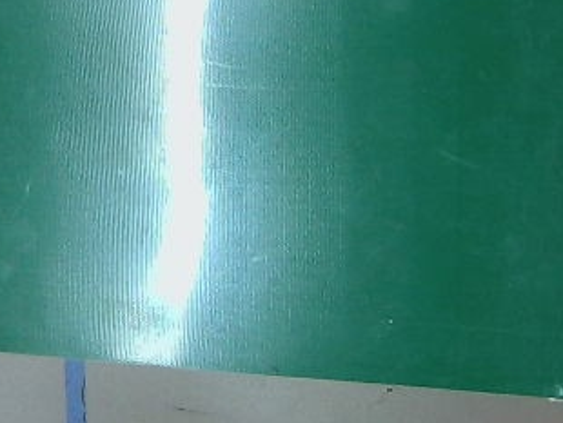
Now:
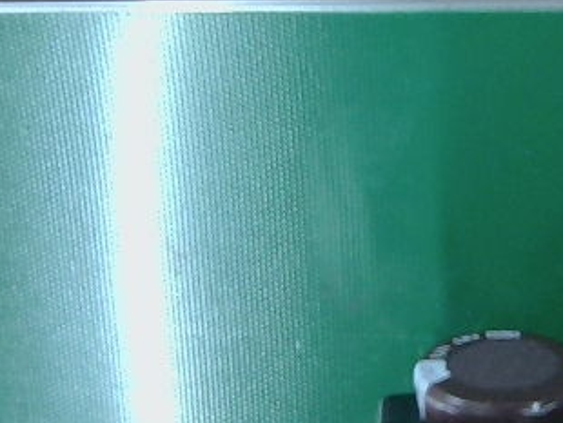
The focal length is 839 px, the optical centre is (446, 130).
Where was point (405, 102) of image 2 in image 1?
[344, 16]
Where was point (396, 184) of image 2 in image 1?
[338, 61]
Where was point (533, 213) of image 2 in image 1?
[411, 80]
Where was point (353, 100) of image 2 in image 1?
[316, 14]
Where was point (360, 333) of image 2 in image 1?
[315, 147]
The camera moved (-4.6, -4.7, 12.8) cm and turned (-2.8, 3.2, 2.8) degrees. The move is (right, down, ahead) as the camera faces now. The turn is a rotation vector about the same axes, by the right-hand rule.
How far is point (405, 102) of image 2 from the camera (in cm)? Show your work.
Same point in image 1: (344, 16)
Lens distortion: small
Corrected for the turn = (344, 16) rotated by (2.8, -3.2, -2.8) degrees = (289, -21)
Disparity in y = -21 - 102 = -123 px
Pixels from centre = -21 - 130 = -151 px
Depth = (focal length · move down - pixels from centre · move ahead) / disparity = (839 · (-4.7) - (-151) · 12.8) / (-123) = (-3943.3 - (-1932.8)) / (-123) = -2010.5 / (-123) = 16.3 cm
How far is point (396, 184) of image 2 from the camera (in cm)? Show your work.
Same point in image 1: (338, 61)
Lens distortion: small
Corrected for the turn = (338, 61) rotated by (2.8, -3.2, -2.8) degrees = (285, 25)
Disparity in y = 25 - 184 = -159 px
Pixels from centre = 25 - 130 = -105 px
Depth = (focal length · move down - pixels from centre · move ahead) / disparity = (839 · (-4.7) - (-105) · 12.8) / (-159) = (-3943.3 - (-1344)) / (-159) = -2599.3 / (-159) = 16.3 cm
